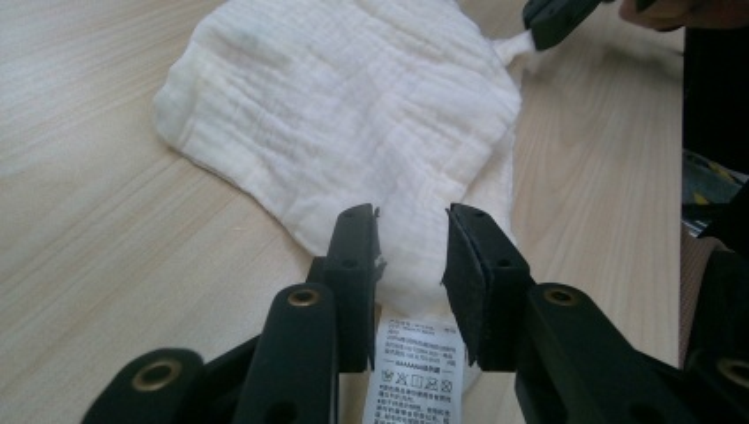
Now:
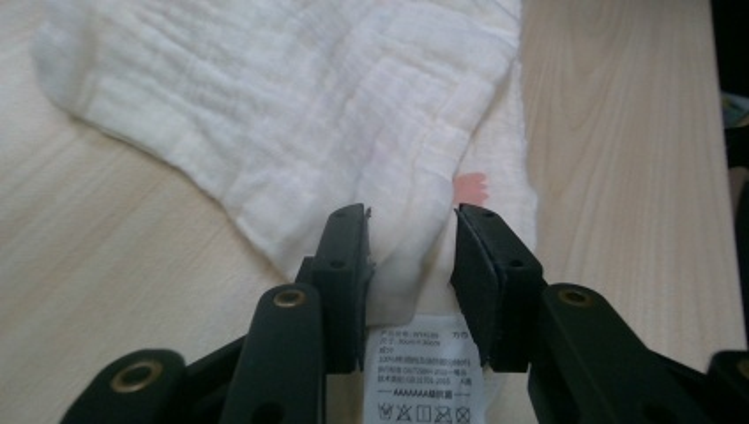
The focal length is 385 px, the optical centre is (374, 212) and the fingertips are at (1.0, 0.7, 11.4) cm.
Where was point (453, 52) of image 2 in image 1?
[460, 117]
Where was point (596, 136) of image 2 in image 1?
[571, 199]
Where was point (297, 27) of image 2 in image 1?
[342, 93]
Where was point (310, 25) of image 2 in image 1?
[351, 92]
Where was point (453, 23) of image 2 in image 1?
[463, 93]
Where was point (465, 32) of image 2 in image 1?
[471, 101]
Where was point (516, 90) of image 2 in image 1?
[509, 156]
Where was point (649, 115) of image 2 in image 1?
[618, 185]
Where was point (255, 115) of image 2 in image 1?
[308, 156]
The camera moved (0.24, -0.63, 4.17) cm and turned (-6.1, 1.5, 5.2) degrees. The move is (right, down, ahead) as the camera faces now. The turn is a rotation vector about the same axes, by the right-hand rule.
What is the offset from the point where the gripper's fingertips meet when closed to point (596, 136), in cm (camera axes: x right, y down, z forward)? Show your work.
Same point in image 1: (571, 199)
Lens distortion: small
Corrected for the turn = (571, 199) rotated by (6.1, -1.5, -5.2) degrees = (557, 141)
Parallax in x = 557 - 596 = -39 px
Pixels from centre = 557 - 374 = 183 px
Depth = (focal length * move right - pixels from centre * move ahead) / parallax = (385 * 0.24 - 183 * 4.17) / (-39) = (92.4 - 763.11) / (-39) = -670.71 / (-39) = 17.2 cm
Right of the camera = (x - centre x) * depth / focal length = (596 - 374) * 17.2 / 385 = 9.9 cm
Down from the camera = (y - centre y) * depth / focal length = (136 - 212) * 17.2 / 385 = -3.4 cm
Offset = (right, down, depth) - fingertips = (9.9, -3.4, 17.2) - (1.0, 0.7, 11.4) = (8.9, -4.1, 5.8) cm
If I closed now, would that point be between the fingertips? no
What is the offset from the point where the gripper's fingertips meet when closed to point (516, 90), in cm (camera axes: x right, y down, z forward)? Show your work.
Same point in image 1: (509, 156)
Lens distortion: small
Corrected for the turn = (509, 156) rotated by (6.1, -1.5, -5.2) degrees = (493, 102)
Parallax in x = 493 - 516 = -23 px
Pixels from centre = 493 - 374 = 119 px
Depth = (focal length * move right - pixels from centre * move ahead) / parallax = (385 * 0.24 - 119 * 4.17) / (-23) = (92.4 - 496.23) / (-23) = -403.83 / (-23) = 17.6 cm
Right of the camera = (x - centre x) * depth / focal length = (516 - 374) * 17.6 / 385 = 6.5 cm
Down from the camera = (y - centre y) * depth / focal length = (90 - 212) * 17.6 / 385 = -5.6 cm
Offset = (right, down, depth) - fingertips = (6.5, -5.6, 17.6) - (1.0, 0.7, 11.4) = (5.5, -6.3, 6.2) cm
If I closed now, would that point be between the fingertips? no
